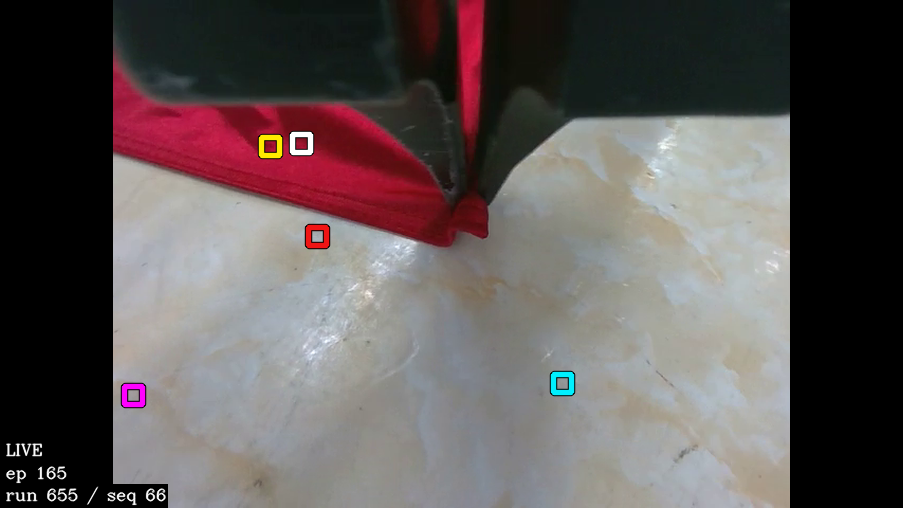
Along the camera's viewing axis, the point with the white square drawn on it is 16.1 cm out.
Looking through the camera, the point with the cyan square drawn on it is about 11.7 cm away.
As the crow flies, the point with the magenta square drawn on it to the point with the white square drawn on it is 9.0 cm.
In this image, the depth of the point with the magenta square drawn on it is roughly 11.8 cm.
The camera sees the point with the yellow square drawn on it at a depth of 16.1 cm.
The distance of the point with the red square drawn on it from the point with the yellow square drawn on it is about 4.2 cm.
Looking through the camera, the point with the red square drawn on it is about 14.4 cm away.
